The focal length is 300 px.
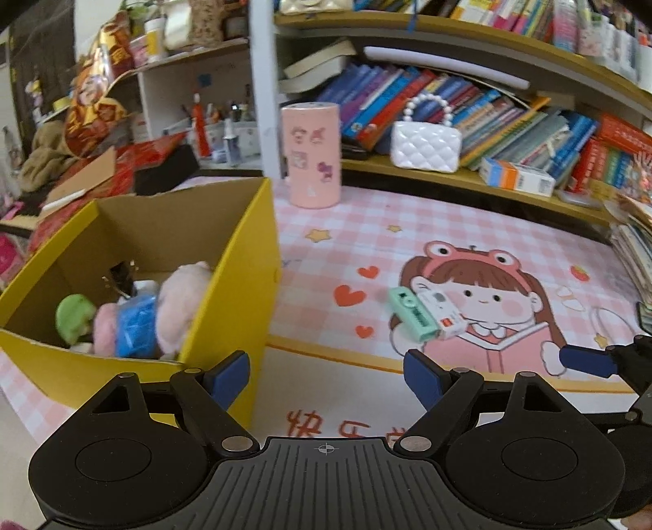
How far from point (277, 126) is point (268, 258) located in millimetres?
360

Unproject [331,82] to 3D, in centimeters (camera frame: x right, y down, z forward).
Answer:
(0.8, -39.3, 51.1)

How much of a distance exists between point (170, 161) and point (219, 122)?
0.668 feet

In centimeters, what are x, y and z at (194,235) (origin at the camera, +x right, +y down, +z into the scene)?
(-15.0, -5.1, 31.5)

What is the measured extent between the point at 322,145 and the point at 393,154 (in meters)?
0.153

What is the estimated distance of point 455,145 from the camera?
46.5cm

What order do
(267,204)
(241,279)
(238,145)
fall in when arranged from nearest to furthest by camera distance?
(241,279) → (267,204) → (238,145)

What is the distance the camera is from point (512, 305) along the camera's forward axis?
0.996 feet

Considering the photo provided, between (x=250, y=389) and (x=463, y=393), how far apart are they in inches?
6.99

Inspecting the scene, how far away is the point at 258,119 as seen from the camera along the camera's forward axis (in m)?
0.511

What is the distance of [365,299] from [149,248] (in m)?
0.266

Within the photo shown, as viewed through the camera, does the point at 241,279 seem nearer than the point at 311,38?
Yes

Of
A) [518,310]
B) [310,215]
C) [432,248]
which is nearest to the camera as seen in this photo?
[518,310]

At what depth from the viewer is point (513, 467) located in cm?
4.5

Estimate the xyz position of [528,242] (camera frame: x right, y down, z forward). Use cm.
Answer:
(31.9, -6.1, 40.6)

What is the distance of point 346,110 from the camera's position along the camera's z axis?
21.07 inches

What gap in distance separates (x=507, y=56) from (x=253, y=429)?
2.306 ft

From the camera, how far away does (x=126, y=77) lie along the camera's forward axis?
21.74 inches

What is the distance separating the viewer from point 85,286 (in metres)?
0.277

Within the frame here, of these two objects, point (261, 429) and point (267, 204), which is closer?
point (261, 429)

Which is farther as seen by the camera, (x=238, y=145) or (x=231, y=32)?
(x=238, y=145)

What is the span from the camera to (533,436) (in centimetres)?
5.3

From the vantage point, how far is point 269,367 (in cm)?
25.4
